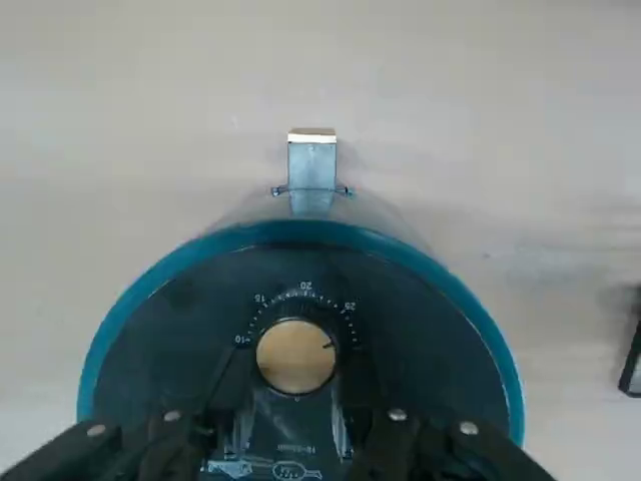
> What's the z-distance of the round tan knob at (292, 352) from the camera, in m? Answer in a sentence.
The distance between the lens and the round tan knob at (292, 352) is 0.148 m.
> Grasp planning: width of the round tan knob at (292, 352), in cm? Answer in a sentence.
From the image, the width of the round tan knob at (292, 352) is estimated at 3.0 cm.
